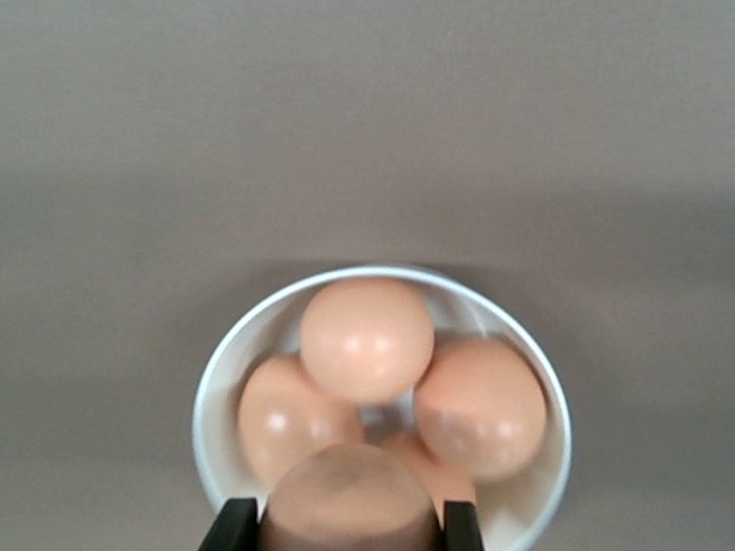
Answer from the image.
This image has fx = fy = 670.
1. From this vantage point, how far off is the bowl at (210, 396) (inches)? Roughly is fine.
9
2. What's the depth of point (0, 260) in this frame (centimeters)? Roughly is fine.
25
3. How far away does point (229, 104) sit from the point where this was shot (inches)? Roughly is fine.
9
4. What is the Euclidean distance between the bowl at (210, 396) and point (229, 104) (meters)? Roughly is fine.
0.10
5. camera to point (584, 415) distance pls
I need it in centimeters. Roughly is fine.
25
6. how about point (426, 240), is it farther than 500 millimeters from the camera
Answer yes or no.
no
